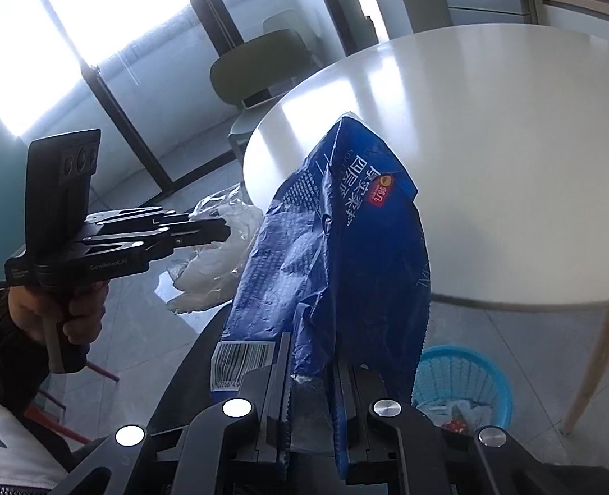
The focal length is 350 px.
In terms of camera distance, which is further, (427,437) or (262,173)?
(262,173)

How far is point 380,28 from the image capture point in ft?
6.246

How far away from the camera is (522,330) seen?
832mm

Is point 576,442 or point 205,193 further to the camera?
point 205,193

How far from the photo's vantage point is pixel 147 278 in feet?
5.838

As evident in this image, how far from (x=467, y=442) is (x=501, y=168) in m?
0.286

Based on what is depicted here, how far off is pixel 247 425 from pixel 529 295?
0.199m

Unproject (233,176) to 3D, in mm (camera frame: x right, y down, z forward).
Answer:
(-453, -456, 2158)

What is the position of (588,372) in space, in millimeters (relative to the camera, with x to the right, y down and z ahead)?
(500, 216, 424)

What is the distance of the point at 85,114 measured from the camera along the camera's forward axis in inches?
96.60

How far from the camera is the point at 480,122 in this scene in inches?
13.53

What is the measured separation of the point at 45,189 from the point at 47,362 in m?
0.182

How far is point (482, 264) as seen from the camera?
0.730 ft

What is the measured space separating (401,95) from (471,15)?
51.68 inches

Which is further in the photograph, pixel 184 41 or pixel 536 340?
pixel 184 41

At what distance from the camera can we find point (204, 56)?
2.076 metres

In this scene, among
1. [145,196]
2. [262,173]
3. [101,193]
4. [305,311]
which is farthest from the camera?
[101,193]

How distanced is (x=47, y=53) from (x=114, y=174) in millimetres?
1382

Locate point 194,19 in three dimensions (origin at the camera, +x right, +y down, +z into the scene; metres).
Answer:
(-0.731, -1.517, 1.845)

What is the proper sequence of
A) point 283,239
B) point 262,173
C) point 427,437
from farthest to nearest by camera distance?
point 262,173, point 283,239, point 427,437

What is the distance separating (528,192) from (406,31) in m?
1.857

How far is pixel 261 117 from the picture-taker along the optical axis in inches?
58.16

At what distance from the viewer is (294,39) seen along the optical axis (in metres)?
1.426
